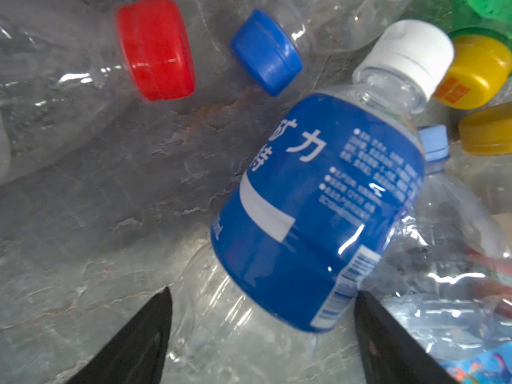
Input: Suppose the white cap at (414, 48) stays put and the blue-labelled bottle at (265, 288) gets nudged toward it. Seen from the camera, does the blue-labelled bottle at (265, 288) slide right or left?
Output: right
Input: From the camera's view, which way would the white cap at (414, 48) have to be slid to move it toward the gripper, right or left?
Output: left
